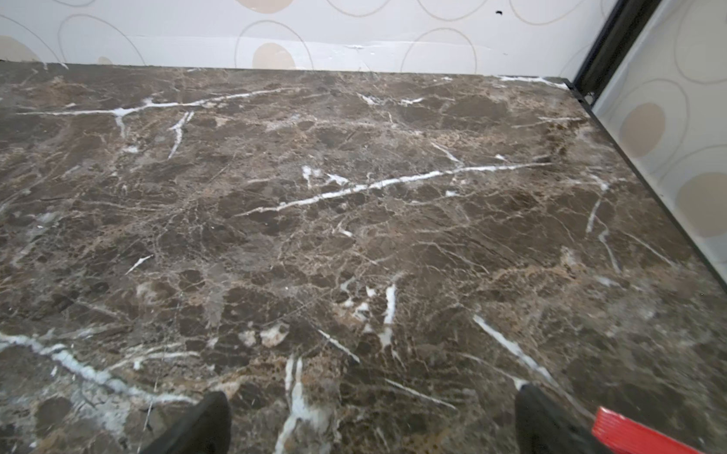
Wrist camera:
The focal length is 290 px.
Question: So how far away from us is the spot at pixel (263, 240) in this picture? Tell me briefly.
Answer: The range from the camera to the spot at pixel (263, 240) is 21.4cm.

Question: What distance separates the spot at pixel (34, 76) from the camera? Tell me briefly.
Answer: From where the picture was taken, the spot at pixel (34, 76) is about 34.8cm away.

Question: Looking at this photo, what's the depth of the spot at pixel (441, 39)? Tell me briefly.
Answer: Along the camera's viewing axis, the spot at pixel (441, 39) is 38.0cm out.

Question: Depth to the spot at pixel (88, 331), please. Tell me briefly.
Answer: The spot at pixel (88, 331) lies at roughly 17.4cm from the camera.

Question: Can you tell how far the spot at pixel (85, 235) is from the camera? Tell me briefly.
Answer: The spot at pixel (85, 235) has a depth from the camera of 21.6cm.

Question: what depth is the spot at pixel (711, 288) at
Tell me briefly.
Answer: The spot at pixel (711, 288) is at a depth of 19.3cm.

